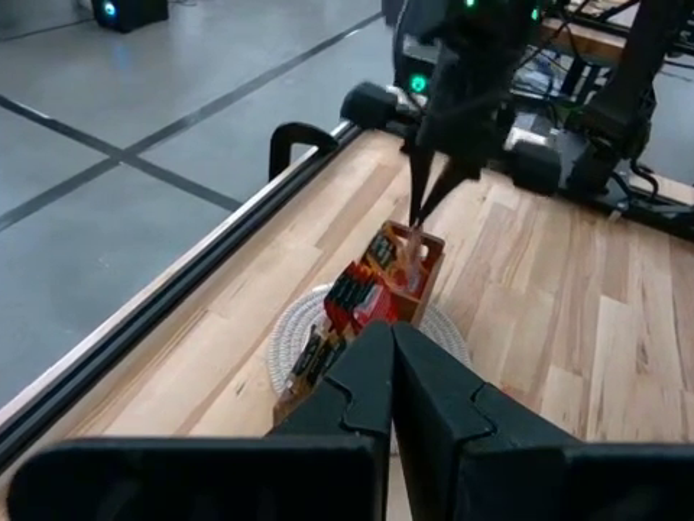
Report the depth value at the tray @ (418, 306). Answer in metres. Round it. Maybe 0.45 metres.
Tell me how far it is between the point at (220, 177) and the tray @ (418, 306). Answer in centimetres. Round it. Around 178 centimetres.
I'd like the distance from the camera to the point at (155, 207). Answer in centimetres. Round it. Depth: 186 centimetres.
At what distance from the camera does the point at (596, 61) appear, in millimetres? Roughly 1505 millimetres.
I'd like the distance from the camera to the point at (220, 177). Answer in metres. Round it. Approximately 2.07 metres.
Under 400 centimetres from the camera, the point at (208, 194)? yes
